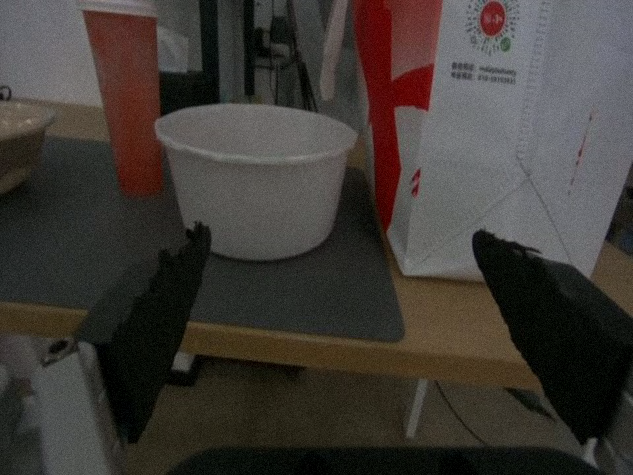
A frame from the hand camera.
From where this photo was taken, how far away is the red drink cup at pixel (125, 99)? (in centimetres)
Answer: Somewhere near 39.7 cm.
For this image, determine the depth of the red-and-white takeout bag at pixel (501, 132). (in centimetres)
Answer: Somewhere near 28.3 cm.
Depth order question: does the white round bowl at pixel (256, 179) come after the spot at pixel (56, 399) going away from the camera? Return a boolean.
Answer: true
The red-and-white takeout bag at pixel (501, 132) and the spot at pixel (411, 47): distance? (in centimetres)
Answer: ~10.1 cm
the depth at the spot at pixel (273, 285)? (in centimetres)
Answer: Roughly 31.7 cm from the viewpoint.
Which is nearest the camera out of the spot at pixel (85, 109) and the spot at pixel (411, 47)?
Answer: The spot at pixel (411, 47) sits closer.
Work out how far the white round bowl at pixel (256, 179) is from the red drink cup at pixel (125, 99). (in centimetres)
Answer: That's roughly 22.9 cm.
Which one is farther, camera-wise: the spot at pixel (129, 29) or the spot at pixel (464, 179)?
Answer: I'd go with the spot at pixel (129, 29).
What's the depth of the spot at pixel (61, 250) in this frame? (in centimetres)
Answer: Around 35.0 cm.
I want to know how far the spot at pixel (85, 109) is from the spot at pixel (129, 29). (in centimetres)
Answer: Estimated: 60.1 cm.
